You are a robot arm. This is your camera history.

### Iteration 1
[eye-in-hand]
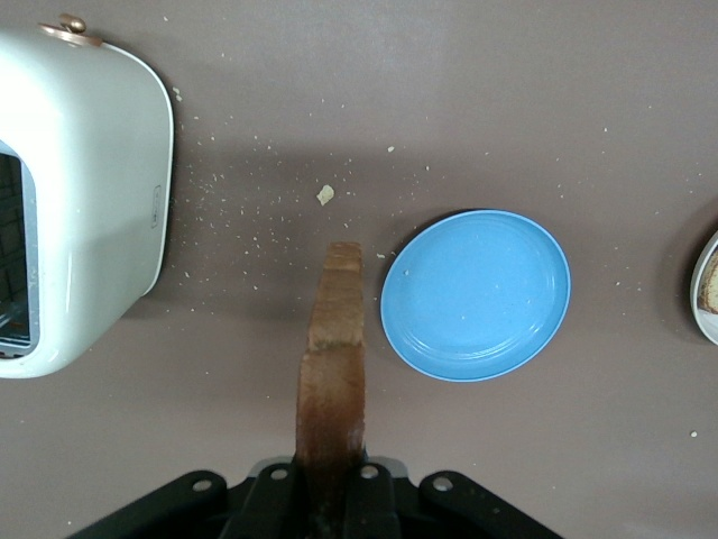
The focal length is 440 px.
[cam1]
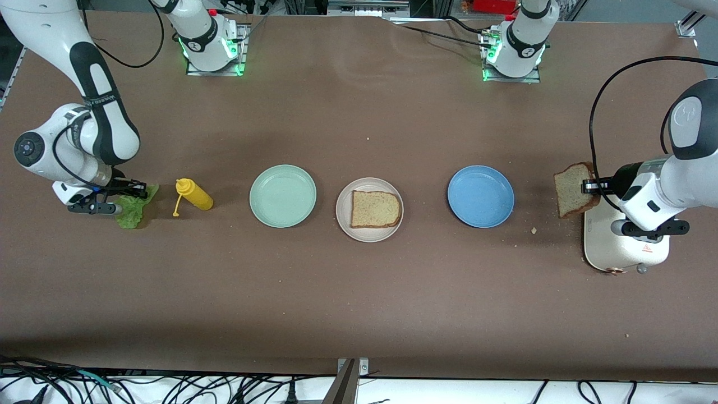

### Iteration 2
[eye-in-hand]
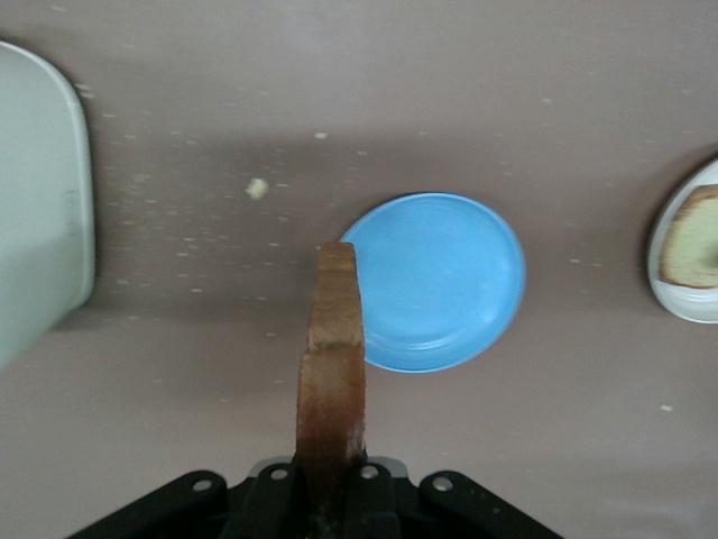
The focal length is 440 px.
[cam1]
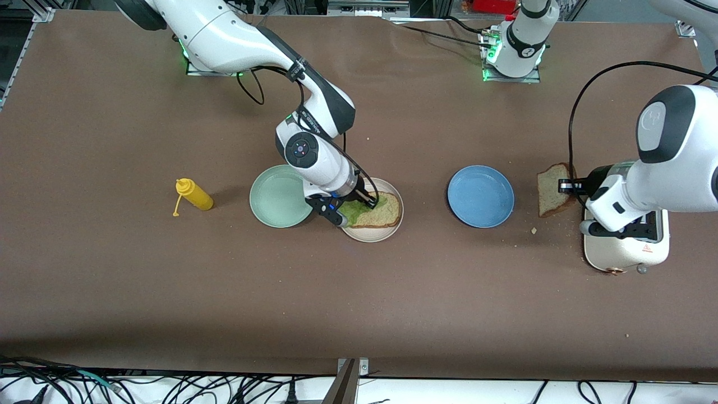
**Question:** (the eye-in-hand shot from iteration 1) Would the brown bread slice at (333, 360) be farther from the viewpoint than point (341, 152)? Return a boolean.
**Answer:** False

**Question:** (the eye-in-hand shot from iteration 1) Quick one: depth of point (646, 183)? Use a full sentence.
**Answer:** The distance from the camera to point (646, 183) is 43.1 centimeters.

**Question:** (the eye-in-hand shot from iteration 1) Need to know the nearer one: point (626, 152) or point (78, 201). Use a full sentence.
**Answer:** Of the two, point (626, 152) and point (78, 201), the one nearest the camera is point (78, 201).

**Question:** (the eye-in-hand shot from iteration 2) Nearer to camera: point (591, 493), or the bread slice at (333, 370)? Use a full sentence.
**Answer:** Of point (591, 493) and the bread slice at (333, 370), the lower depth value goes to the bread slice at (333, 370).

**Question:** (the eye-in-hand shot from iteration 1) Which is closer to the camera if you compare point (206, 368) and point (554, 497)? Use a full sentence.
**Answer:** In the comparison between point (206, 368) and point (554, 497), the closer to the camera is point (206, 368).

